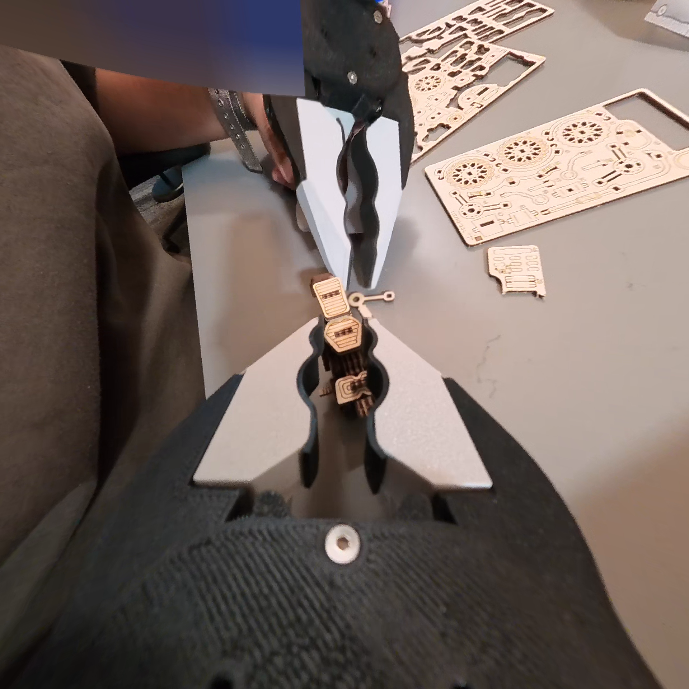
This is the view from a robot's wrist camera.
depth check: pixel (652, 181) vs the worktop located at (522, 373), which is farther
pixel (652, 181)
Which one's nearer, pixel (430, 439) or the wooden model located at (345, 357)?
pixel (430, 439)
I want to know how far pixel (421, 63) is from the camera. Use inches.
about 12.0 in
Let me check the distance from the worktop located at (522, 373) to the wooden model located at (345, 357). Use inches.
about 3.7 in
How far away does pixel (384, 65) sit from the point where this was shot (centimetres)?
about 16.8 cm
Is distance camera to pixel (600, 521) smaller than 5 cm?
no
